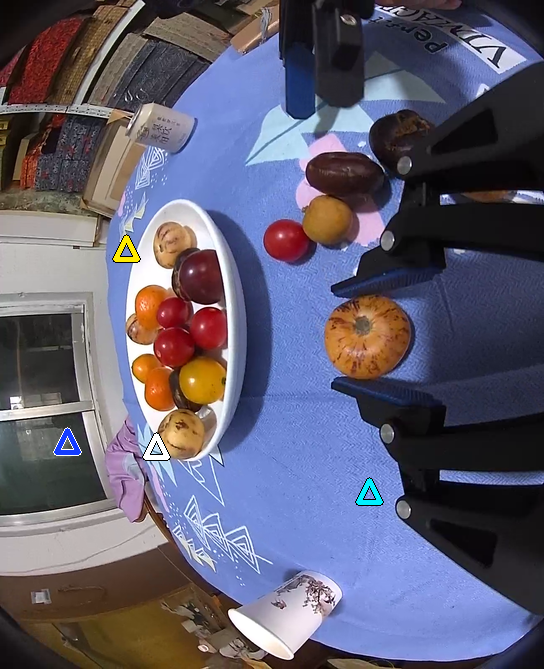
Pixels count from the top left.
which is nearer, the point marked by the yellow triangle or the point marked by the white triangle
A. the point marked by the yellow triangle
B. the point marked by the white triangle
B. the point marked by the white triangle
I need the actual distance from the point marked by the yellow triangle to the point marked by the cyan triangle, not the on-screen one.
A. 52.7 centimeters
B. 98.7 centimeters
A. 52.7 centimeters
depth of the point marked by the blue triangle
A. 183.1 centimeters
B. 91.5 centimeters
B. 91.5 centimeters
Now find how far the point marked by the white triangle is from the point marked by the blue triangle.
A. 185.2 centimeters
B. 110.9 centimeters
B. 110.9 centimeters
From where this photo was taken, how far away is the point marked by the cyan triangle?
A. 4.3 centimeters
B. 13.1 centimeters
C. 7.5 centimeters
B. 13.1 centimeters
